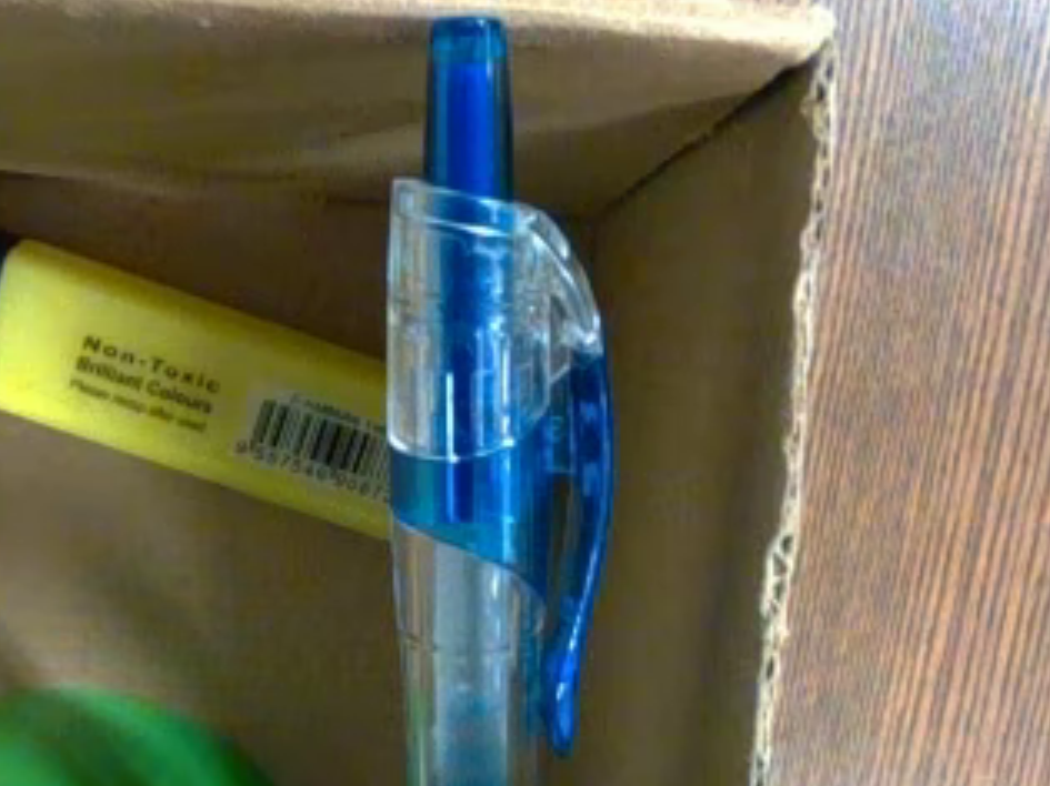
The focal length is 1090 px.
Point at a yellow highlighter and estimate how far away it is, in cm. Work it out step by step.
Location: (1, 318)
Endpoints: (52, 424), (106, 266)
Span in pixels = √((106 - 52)² + (424 - 266)²) = 167 px
True span ≈ 2.4 cm
Distance = focal length × true span / span in pixels = 1090 × 2.4 / 167 = 15.7 cm
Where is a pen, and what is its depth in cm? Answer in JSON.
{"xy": [498, 338], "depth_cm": 7.0}
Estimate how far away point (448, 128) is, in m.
0.068
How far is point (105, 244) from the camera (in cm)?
16.7
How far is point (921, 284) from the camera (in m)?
0.175
